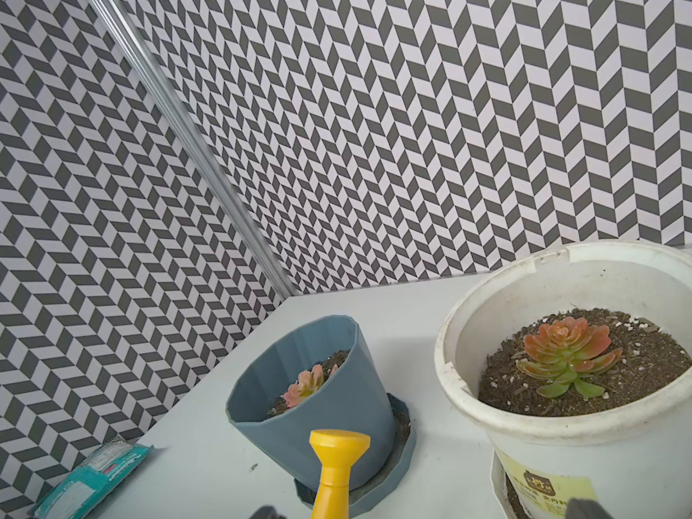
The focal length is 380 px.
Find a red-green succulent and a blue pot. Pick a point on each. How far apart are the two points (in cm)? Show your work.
Red-green succulent: pixel (564, 346), depth: about 25.1 cm
Blue pot: pixel (348, 404), depth: about 31.7 cm
Gap in the image plane: about 16.2 cm
Depth gap = 31.7 - 25.1 = 6.6 cm
Total distance = sqrt(gap in the image plane^2 + depth gap^2) = sqrt(16.2^2 + 6.6^2) = 17.5 cm
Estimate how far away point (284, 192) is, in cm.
73.6
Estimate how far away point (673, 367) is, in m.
0.214
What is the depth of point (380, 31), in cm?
48.7
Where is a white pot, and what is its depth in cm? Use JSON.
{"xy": [621, 456], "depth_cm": 18.0}
